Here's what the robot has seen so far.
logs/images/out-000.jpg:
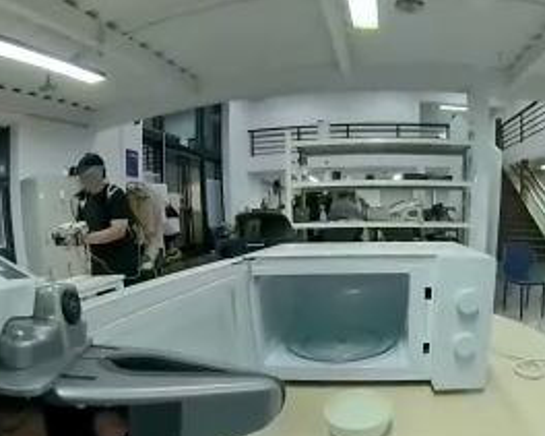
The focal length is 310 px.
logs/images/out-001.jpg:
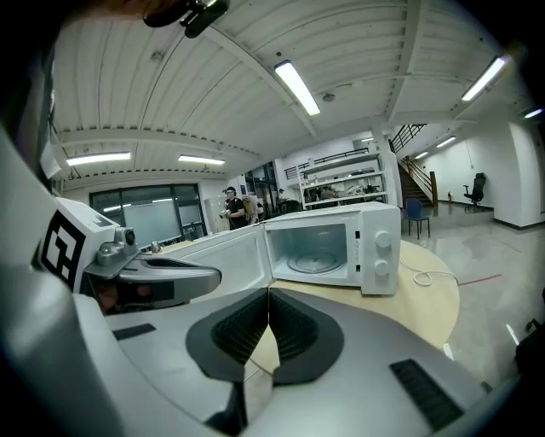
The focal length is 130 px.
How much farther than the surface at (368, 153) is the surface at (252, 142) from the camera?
0.87 meters.
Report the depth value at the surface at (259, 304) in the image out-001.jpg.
0.09 meters.
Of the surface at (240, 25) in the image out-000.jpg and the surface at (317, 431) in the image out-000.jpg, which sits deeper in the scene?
The surface at (240, 25) in the image out-000.jpg.
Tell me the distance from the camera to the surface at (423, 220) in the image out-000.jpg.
3.10 meters.
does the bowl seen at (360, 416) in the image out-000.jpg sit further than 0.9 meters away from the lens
Nope.
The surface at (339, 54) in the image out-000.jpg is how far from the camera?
3.09 meters.
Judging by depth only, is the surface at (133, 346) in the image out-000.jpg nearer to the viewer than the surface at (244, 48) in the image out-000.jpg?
Yep.
